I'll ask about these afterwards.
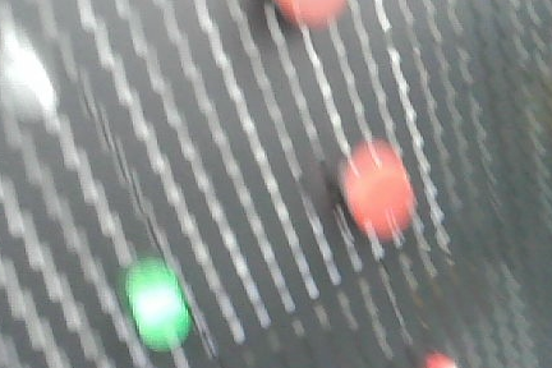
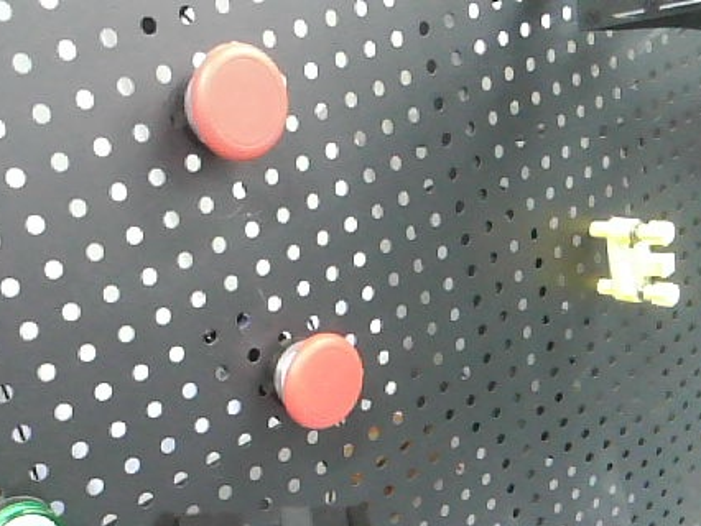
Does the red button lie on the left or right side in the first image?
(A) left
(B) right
B

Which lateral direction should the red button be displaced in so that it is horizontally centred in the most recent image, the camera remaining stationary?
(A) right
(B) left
A

